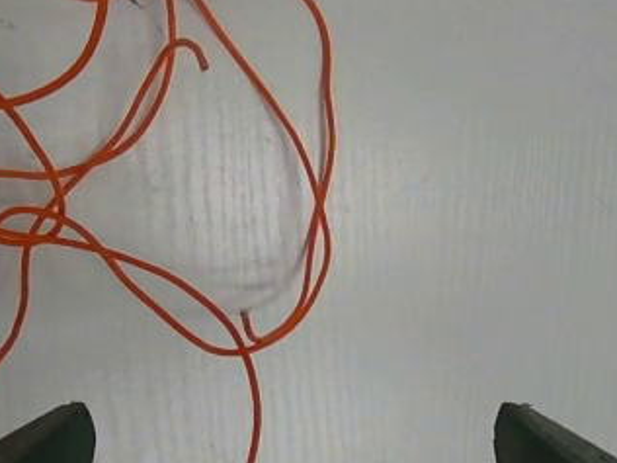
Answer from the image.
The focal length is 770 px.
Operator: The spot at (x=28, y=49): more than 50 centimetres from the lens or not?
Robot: Nope
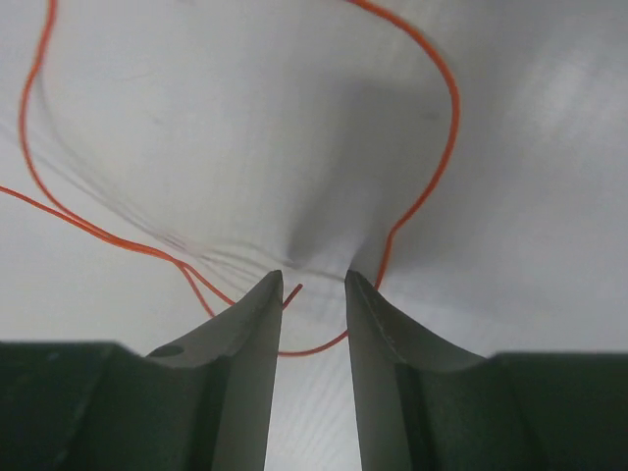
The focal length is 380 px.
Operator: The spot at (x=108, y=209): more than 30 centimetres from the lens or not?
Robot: Nope
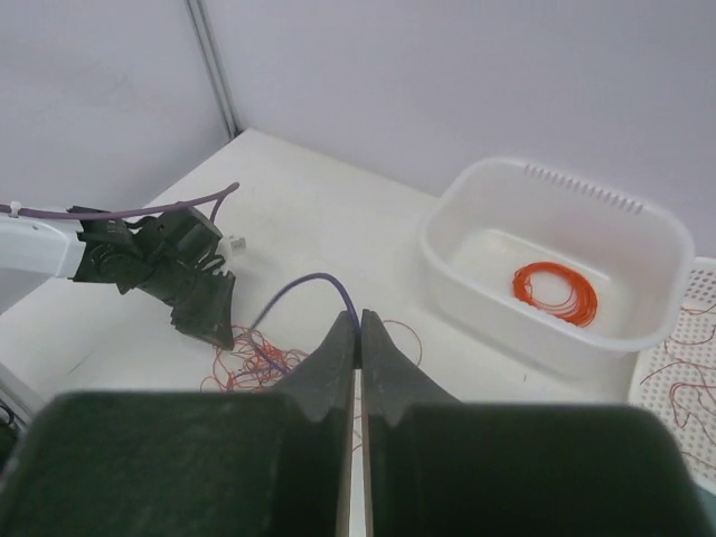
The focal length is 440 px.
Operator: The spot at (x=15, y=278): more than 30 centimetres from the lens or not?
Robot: Yep
